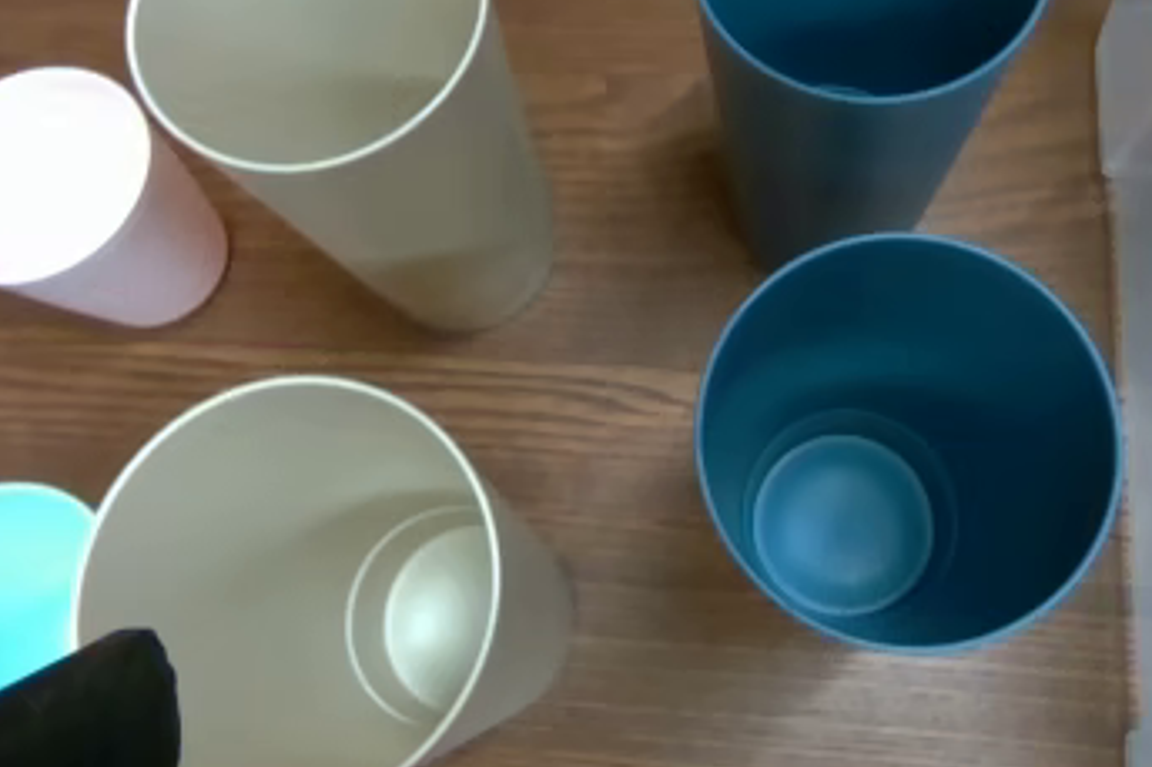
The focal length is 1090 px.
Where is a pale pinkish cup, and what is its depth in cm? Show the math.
Location: (61, 212)
Endpoints: (46, 299), (111, 81)
Span in the image = √((111 - 46)² + (299 - 81)²) = 227 px
True span ≈ 7.5 cm
Depth = focal length · true span / span in the image = 1090 · 7.5 / 227 = 36.0 cm
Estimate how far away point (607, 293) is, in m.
0.418
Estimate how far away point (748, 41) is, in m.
0.351
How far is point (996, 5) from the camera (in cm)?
30.5
